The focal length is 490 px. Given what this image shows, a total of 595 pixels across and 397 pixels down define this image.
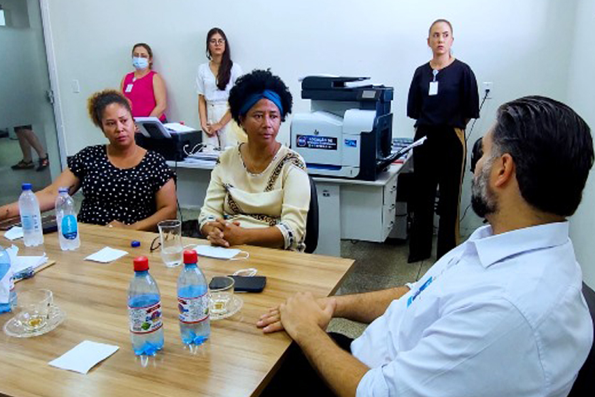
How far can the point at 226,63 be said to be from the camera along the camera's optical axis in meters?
4.39

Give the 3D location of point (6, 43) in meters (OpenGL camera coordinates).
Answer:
(-2.80, 1.49, -4.70)

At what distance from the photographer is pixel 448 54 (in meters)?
3.49

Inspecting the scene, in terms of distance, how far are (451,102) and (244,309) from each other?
8.61 ft

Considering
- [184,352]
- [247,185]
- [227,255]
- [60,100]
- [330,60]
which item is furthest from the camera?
[60,100]

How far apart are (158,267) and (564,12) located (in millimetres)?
3476

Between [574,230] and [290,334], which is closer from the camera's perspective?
[290,334]

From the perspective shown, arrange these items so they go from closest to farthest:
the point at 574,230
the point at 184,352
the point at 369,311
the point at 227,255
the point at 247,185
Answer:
1. the point at 184,352
2. the point at 369,311
3. the point at 227,255
4. the point at 247,185
5. the point at 574,230

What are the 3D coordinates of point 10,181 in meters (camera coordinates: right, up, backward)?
(-2.87, 0.17, -4.89)

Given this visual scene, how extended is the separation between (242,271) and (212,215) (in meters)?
0.62

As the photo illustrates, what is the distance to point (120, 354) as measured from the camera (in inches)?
41.7

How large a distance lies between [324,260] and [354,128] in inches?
54.6

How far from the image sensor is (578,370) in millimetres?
835

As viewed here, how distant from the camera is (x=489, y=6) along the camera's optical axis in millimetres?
3705

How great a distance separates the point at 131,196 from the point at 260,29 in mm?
2660

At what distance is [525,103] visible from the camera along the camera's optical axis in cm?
94

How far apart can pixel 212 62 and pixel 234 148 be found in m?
2.59

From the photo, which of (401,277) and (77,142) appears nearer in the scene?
(401,277)

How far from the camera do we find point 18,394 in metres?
0.93

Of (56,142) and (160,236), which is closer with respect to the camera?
(160,236)

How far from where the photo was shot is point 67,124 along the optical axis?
537 centimetres

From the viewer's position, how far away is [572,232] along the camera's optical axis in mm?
2901

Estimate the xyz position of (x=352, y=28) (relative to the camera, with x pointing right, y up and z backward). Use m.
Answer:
(0.46, 1.42, -4.09)
